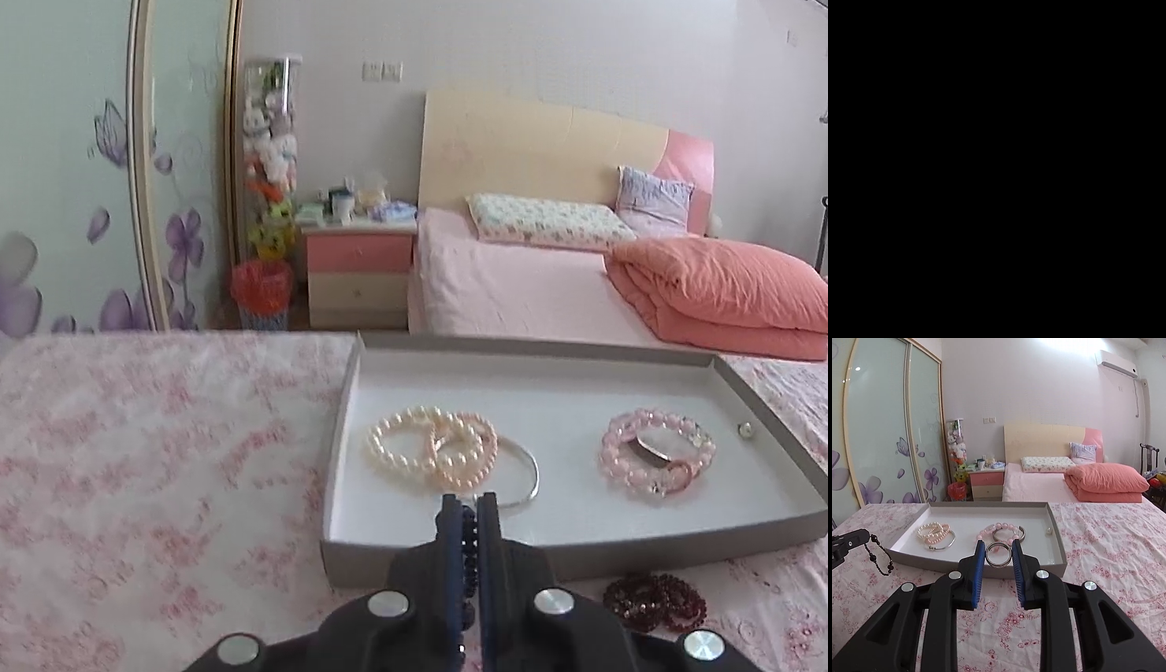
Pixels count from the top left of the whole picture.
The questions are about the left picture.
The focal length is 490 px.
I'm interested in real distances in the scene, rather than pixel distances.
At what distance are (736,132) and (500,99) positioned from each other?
4.442ft

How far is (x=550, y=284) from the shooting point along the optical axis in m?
1.48

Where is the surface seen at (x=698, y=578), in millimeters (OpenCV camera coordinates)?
(157, 133, 210)

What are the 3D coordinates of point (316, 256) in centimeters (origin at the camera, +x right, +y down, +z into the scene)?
(-40.6, -33.1, 196.7)

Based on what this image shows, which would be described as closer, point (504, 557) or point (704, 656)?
point (704, 656)

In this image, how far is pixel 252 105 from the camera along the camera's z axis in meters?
1.82

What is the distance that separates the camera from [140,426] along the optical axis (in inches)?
12.51

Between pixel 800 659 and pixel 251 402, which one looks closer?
pixel 800 659

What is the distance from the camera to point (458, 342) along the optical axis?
1.270 ft

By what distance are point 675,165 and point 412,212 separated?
1347mm

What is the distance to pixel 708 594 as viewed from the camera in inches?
7.88

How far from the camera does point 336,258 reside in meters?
1.97

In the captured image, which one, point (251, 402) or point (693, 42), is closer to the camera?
point (251, 402)

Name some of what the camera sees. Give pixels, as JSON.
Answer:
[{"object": "thin silver bangle", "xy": [522, 484]}]

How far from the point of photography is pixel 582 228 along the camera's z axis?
179.9cm

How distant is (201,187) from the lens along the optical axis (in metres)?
1.80

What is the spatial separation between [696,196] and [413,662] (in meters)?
2.62

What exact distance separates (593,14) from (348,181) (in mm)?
1435
